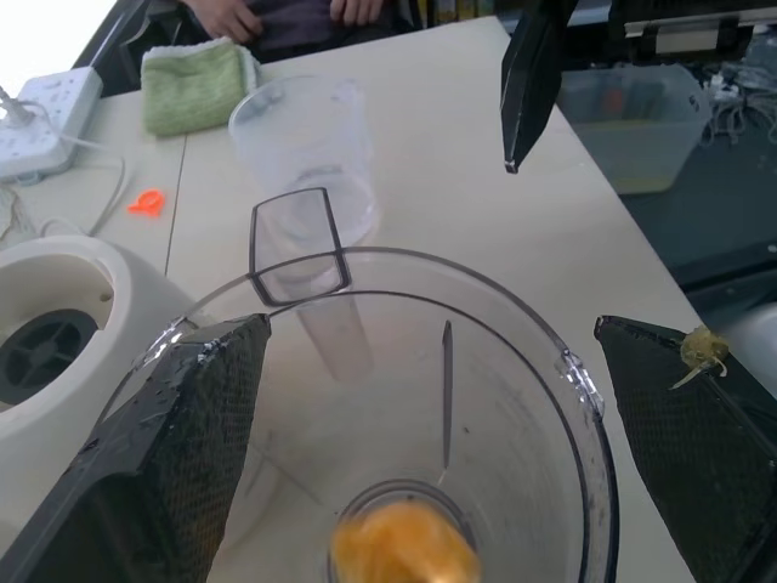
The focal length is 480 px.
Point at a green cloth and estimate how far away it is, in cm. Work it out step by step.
Pixel: (192, 90)
Opposite edges: (143, 93), (246, 83)
Span in the image = sqrt((246 - 143)^2 + (93 - 83)^2) = 103 px
Real span ≈ 11.8 cm
Depth = focal length * real span / span in the image = 480 * 11.8 / 103 = 55.0 cm
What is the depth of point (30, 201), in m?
0.489
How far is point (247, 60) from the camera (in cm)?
56.1
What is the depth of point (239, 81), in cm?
52.9
